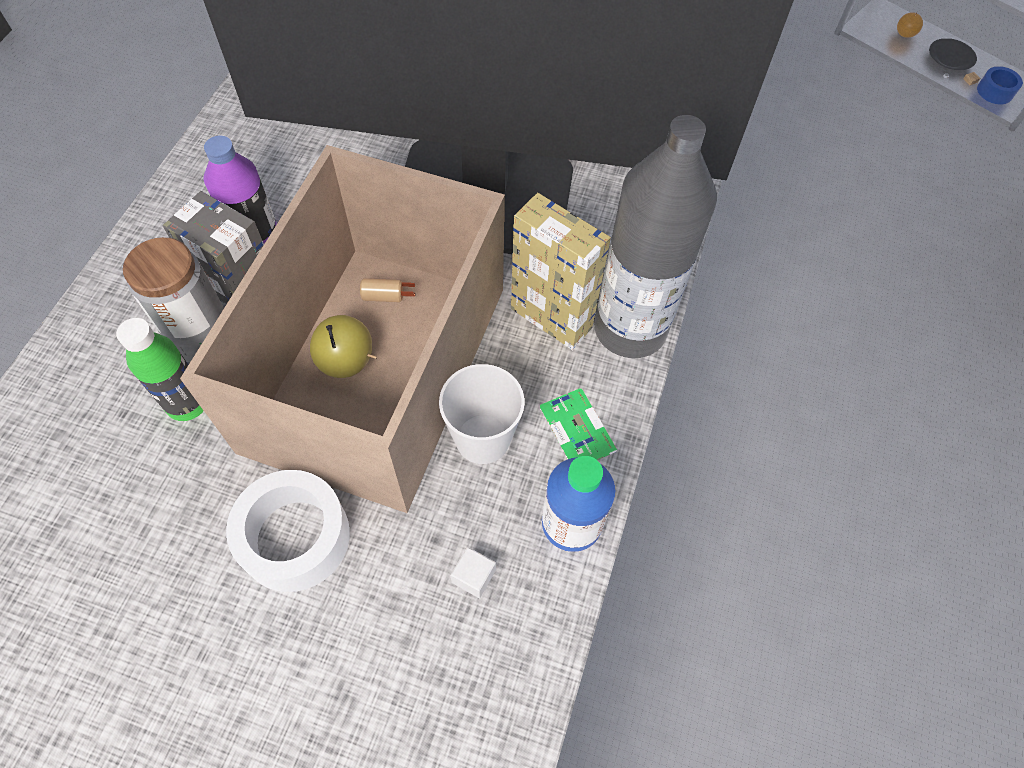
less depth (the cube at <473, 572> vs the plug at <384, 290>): the cube
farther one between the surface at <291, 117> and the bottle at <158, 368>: the surface at <291, 117>
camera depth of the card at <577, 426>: 34 inches
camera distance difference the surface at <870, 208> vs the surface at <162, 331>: 50 inches
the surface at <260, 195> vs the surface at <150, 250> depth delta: 5 inches
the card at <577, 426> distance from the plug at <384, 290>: 11 inches
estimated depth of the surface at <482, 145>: 37 inches
